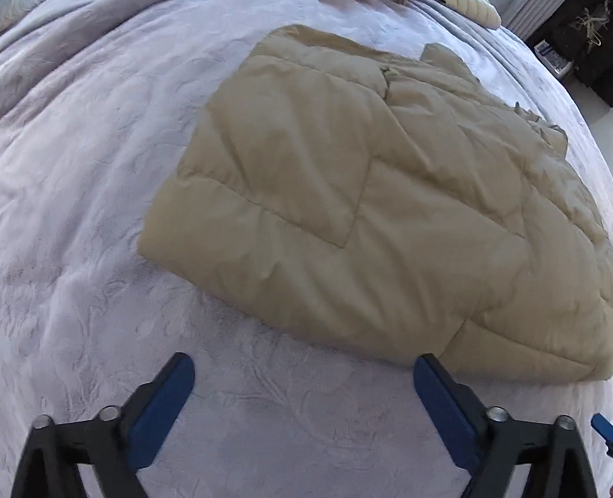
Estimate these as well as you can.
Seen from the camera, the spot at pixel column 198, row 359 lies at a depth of 13.0 cm.
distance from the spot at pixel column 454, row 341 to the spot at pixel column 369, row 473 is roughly 8.7 cm
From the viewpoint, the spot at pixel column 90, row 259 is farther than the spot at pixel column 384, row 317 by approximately 3.3 cm.
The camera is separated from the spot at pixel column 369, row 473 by 11.2 cm.
